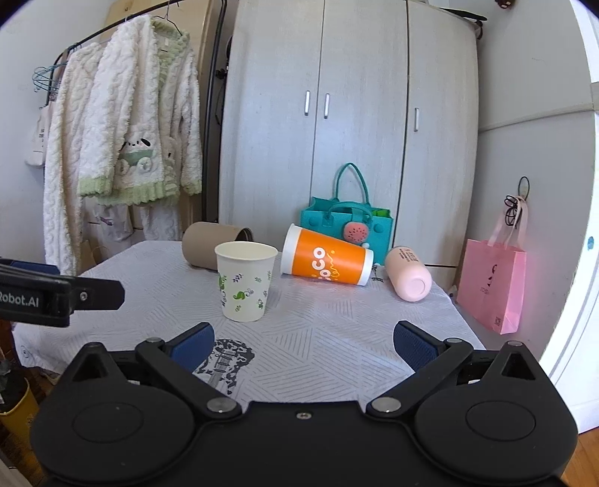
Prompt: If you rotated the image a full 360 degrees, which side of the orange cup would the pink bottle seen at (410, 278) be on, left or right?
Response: right

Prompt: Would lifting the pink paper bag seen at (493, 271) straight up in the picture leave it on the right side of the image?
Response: yes

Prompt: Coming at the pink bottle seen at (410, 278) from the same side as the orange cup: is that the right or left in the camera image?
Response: left

